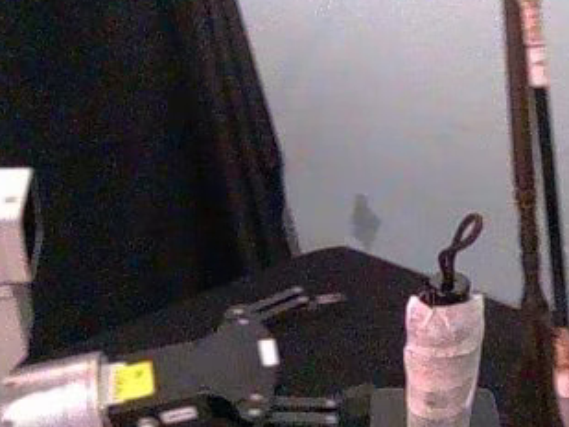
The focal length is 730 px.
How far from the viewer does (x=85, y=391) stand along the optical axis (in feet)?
1.39

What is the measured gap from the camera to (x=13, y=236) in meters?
0.34

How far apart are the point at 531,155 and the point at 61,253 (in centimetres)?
73.7

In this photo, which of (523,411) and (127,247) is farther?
(127,247)

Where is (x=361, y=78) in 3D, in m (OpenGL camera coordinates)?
(0.089, 0.155, -0.824)

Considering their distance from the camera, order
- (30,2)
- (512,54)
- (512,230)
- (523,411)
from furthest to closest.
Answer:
(30,2) → (512,230) → (523,411) → (512,54)

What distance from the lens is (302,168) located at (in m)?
1.02

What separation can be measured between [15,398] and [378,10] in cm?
51.8

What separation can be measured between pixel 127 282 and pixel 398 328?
0.45 m

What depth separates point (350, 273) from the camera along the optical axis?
35.14 inches

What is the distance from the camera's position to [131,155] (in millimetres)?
1014

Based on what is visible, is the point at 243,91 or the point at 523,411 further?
the point at 243,91

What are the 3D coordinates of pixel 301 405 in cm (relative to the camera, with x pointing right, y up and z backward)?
(1.0, -10.8, -41.5)

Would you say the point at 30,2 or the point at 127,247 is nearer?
the point at 30,2

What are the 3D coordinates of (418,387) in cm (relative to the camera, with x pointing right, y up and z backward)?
(2.5, -3.2, -13.1)

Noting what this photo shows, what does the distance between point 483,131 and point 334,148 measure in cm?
29.0

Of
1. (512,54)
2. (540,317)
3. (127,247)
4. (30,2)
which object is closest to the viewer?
(512,54)

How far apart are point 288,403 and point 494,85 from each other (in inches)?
14.41

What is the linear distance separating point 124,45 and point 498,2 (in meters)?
0.56

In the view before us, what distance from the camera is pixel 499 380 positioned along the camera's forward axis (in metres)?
0.60

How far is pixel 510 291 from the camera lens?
2.311ft

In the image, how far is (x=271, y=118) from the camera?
3.464 ft

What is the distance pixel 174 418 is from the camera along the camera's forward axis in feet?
1.41
